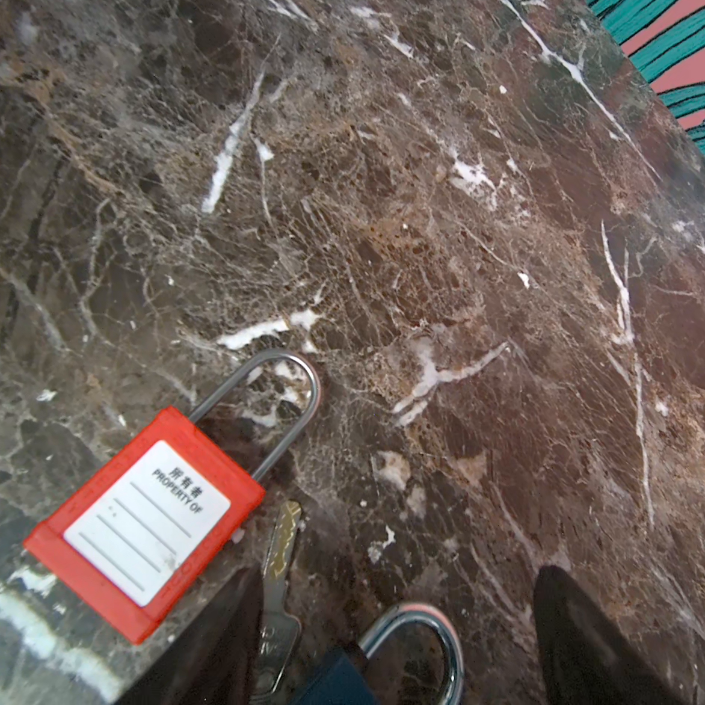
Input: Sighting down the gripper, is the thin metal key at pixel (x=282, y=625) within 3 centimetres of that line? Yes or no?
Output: no
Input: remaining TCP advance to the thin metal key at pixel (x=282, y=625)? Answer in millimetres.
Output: 18 millimetres
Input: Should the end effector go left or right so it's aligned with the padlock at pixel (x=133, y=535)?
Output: left
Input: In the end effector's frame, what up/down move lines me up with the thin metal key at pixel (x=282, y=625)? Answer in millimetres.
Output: down by 43 millimetres
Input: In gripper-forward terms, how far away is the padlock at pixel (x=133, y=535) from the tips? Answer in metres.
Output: 0.015 metres
